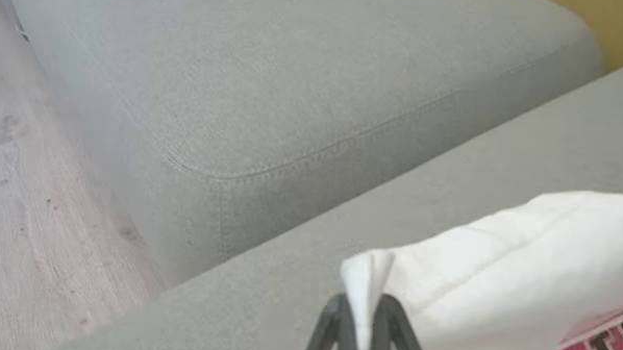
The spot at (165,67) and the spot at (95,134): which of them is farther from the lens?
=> The spot at (95,134).
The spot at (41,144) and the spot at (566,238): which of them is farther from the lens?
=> The spot at (41,144).
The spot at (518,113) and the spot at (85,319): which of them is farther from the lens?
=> The spot at (85,319).
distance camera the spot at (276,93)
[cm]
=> 50.6 cm.
